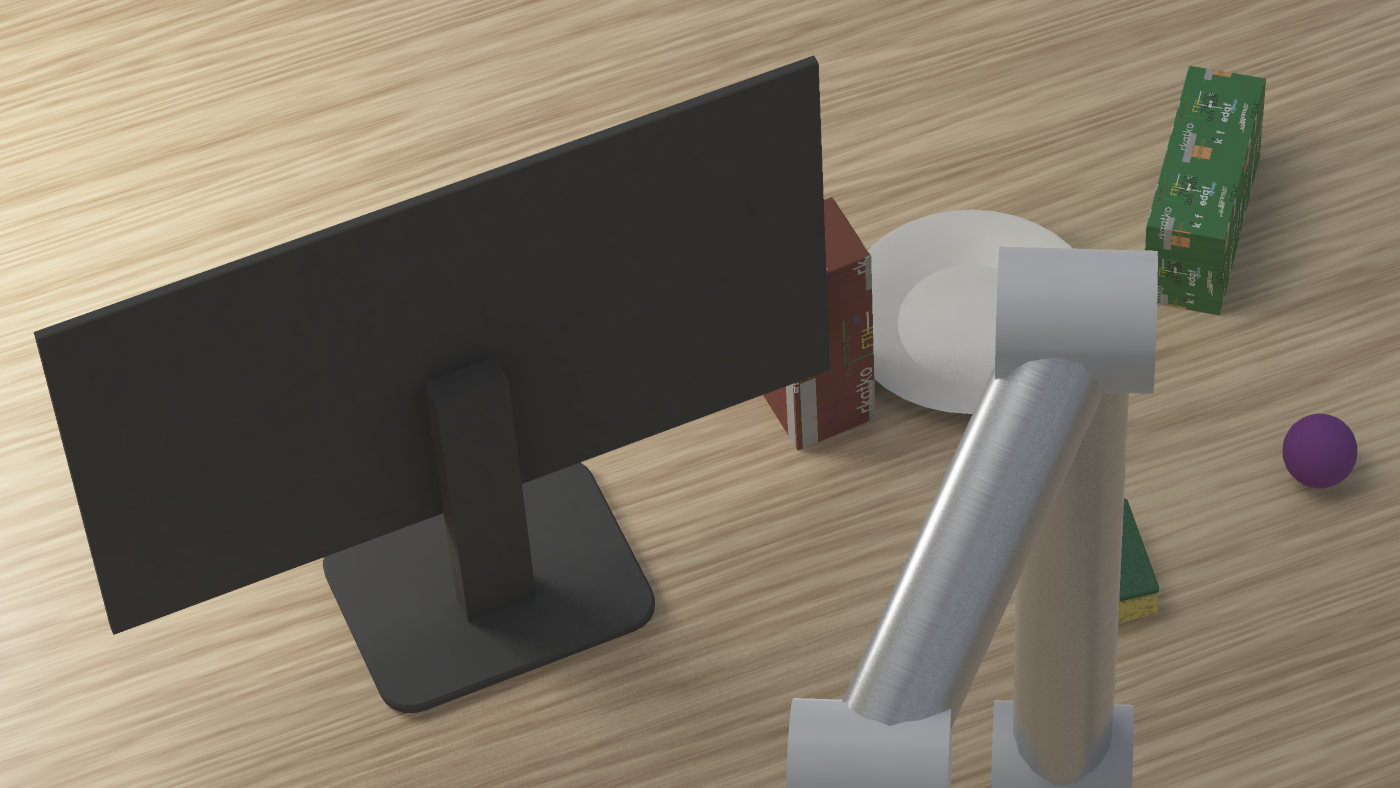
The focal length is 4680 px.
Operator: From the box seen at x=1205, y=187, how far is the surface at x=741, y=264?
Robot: approx. 0.45 metres
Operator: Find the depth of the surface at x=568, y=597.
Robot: approx. 3.53 metres
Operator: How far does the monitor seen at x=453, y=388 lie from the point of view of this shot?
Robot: approx. 3.31 metres
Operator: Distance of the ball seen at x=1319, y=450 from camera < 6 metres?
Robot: yes
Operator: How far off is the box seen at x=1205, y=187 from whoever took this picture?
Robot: approx. 3.63 metres
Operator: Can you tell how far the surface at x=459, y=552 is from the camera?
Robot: approx. 3.44 metres
